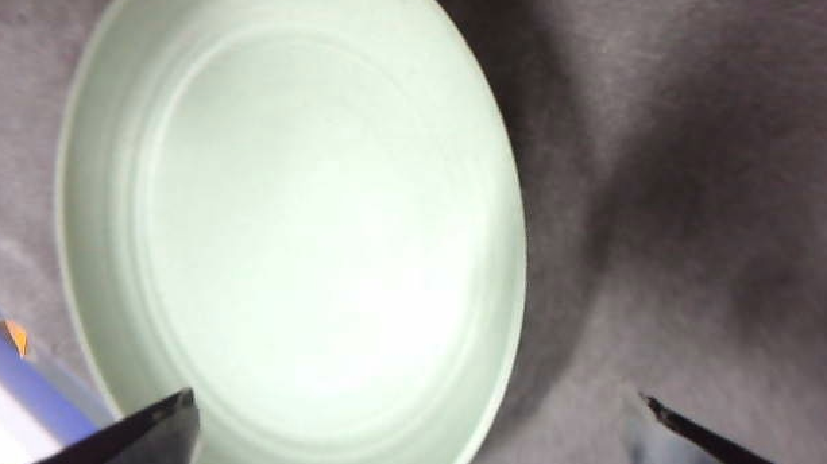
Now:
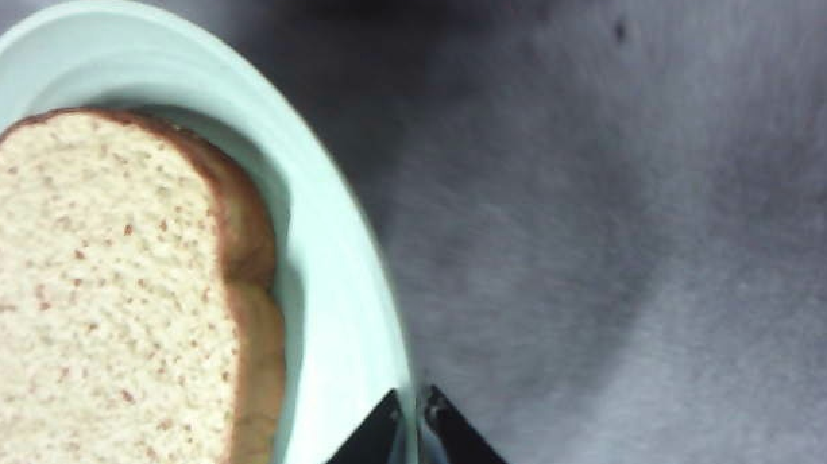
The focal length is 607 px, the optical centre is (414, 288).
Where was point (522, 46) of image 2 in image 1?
out of view
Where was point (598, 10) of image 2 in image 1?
out of view
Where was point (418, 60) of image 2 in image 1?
out of view
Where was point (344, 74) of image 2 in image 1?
out of view
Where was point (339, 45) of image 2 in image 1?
out of view
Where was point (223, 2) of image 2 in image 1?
out of view
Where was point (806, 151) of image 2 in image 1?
out of view
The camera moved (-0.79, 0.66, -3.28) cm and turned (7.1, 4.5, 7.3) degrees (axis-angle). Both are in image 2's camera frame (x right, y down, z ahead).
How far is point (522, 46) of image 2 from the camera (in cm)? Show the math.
Match in image 1: out of view, so can't triangulate
Depth ≈ 19.9 cm
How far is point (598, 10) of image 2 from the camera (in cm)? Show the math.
Match in image 1: out of view, so can't triangulate
Depth ≈ 19.0 cm
